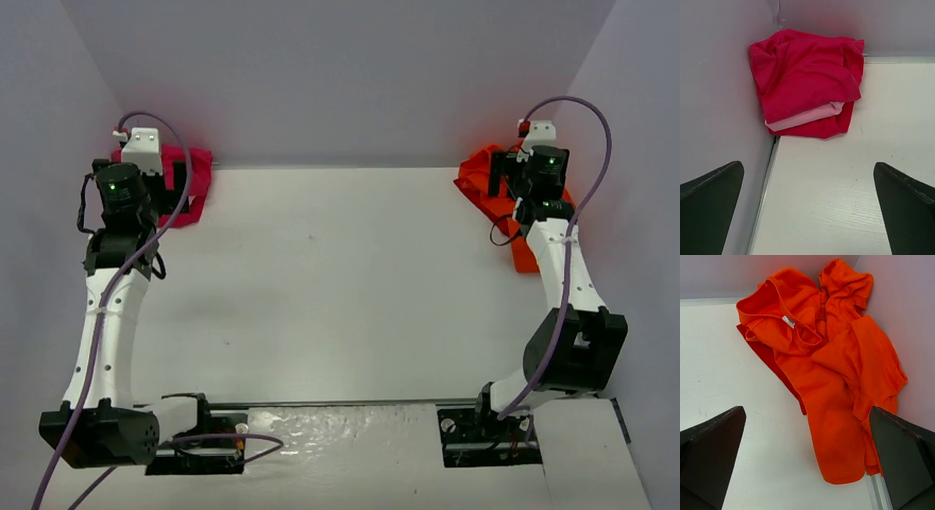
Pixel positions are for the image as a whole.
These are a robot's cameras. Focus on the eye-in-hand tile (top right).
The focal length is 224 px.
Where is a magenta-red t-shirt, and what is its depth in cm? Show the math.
Position in the image: (808, 85)
Endpoints: (754, 80), (859, 87)
Size in the image = sqrt((859 - 754)**2 + (87 - 80)**2) = 105 px
True size ~ 21.7 cm
Distance = focal length * true size / size in the image = 224 * 21.7 / 105 = 46.3 cm
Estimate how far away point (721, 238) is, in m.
0.117
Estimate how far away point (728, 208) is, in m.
0.127
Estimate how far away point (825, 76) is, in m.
0.448
